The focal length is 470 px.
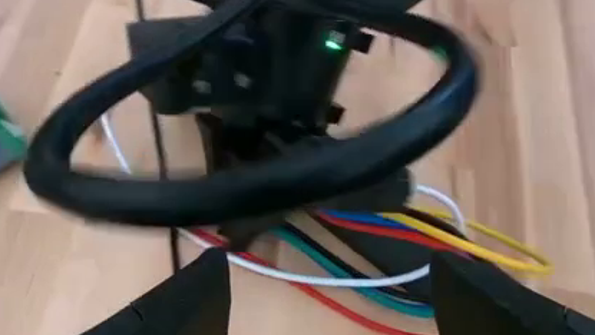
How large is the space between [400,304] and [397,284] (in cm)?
1.3

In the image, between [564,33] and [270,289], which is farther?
[564,33]

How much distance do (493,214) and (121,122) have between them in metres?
0.273

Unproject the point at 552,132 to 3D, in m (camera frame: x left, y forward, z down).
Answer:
(-0.202, 0.368, -0.027)

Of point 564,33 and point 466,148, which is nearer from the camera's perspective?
point 466,148

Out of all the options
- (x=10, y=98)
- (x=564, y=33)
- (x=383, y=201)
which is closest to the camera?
(x=383, y=201)

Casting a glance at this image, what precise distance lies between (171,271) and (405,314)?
0.150 meters

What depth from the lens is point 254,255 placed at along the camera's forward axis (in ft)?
0.974

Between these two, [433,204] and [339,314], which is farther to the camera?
[433,204]

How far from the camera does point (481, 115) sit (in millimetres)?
368

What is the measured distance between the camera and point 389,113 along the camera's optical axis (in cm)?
35.9

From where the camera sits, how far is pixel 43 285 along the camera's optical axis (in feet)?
0.898

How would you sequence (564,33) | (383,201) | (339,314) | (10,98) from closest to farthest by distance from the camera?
(383,201) → (339,314) → (10,98) → (564,33)

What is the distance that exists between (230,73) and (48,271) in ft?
0.568

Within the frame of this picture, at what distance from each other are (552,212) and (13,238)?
14.44 inches

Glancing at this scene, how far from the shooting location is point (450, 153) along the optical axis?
0.349 m

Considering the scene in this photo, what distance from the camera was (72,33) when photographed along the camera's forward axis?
358 mm

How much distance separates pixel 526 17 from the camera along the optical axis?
42.2 centimetres

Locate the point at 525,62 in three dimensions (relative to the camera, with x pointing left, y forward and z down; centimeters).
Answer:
(-19.3, 39.8, -8.9)

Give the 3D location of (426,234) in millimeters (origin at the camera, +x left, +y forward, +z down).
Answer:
(-84, 302, 44)

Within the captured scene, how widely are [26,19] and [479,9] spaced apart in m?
0.376

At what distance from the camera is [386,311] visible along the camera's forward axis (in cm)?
29.2

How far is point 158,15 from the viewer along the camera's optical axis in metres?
0.376
